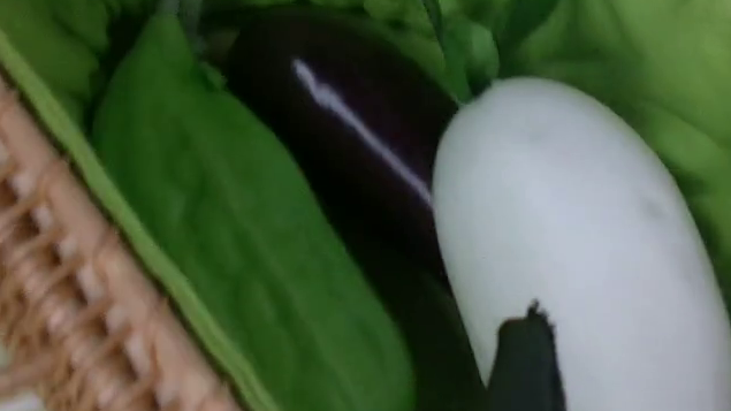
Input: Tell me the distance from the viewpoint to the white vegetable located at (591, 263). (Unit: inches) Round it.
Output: 8 in
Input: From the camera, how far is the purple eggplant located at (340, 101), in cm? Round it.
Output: 26 cm
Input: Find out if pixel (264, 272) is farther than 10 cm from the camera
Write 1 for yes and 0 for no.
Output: 1
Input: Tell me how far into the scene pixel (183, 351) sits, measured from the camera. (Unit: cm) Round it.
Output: 17 cm
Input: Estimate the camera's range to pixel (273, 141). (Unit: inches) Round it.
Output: 10 in
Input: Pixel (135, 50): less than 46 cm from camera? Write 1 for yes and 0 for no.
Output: 1
